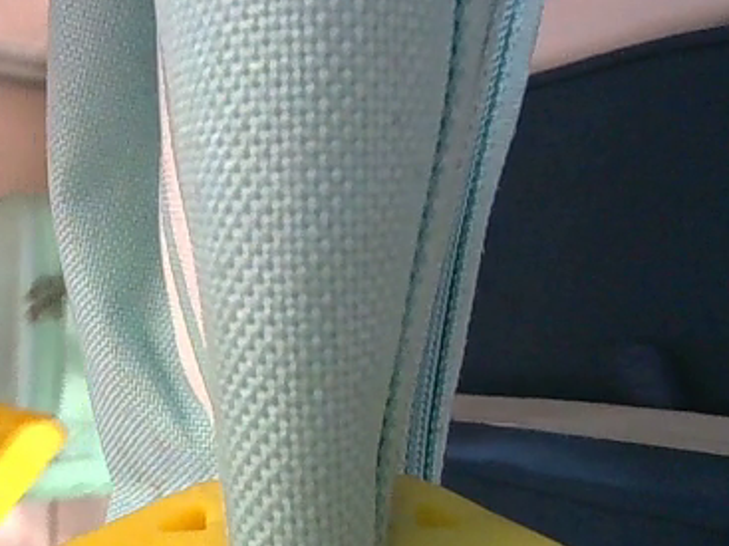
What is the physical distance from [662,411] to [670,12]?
0.110 m

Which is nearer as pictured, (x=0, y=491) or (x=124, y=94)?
(x=124, y=94)

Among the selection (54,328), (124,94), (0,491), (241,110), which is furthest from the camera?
(54,328)

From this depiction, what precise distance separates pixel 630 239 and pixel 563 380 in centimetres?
4.5

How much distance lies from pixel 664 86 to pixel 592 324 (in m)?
0.068

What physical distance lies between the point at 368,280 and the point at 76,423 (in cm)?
59.9

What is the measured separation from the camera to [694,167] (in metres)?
0.206

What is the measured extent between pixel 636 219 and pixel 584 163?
0.079 feet

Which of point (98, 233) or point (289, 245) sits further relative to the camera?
point (98, 233)

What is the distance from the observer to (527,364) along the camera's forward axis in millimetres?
243

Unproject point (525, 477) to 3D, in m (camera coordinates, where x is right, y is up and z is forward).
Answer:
(0.047, -0.060, 0.237)

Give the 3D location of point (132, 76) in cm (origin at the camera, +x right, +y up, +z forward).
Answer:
(-3.6, 3.1, 11.8)

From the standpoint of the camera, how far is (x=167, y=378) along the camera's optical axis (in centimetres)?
11.9

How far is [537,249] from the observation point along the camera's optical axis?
24.3 centimetres

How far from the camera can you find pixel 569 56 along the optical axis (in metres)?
0.246

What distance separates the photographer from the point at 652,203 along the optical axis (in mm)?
215

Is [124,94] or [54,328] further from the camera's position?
[54,328]

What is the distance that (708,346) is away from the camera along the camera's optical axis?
0.654 ft

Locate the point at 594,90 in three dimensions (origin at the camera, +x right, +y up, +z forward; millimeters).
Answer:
(67, 53, 230)

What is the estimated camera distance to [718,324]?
0.650 ft

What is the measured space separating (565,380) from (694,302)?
0.146 feet

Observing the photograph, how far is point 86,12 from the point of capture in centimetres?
11.4

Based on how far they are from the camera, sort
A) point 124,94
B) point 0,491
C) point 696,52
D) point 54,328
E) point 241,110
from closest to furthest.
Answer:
1. point 241,110
2. point 124,94
3. point 696,52
4. point 0,491
5. point 54,328
